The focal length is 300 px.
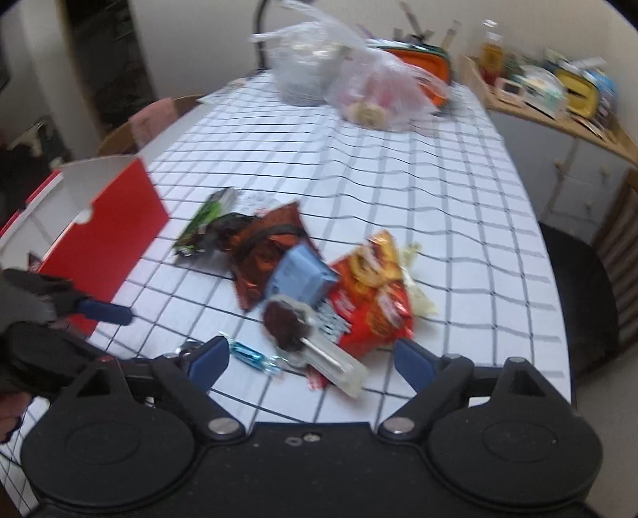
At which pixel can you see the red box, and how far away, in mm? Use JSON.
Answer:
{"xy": [108, 223], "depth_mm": 274}

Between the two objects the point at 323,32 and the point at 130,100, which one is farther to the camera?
the point at 130,100

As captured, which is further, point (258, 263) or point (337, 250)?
point (337, 250)

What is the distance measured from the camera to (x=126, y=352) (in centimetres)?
25.2

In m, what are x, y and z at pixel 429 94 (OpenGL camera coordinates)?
(0.215, 0.329, -0.452)

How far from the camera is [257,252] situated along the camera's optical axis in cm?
26.2

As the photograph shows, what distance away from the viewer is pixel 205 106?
69.9 centimetres

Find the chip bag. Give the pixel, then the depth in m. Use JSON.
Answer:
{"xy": [373, 295], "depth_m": 0.204}

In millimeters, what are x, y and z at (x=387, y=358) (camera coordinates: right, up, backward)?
(60, -71, -229)

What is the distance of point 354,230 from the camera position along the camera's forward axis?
12.81 inches

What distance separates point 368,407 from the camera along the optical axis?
0.677ft

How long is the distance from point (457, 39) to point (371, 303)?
94.7 cm

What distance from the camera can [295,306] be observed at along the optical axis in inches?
9.07

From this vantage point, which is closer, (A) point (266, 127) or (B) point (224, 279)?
(B) point (224, 279)

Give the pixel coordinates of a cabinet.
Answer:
(557, 135)

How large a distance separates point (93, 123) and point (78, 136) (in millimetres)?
170

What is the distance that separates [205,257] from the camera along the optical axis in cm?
32.3

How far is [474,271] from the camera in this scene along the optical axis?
271 millimetres

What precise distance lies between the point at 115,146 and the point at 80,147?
4.495 feet

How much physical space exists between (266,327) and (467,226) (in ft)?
0.830
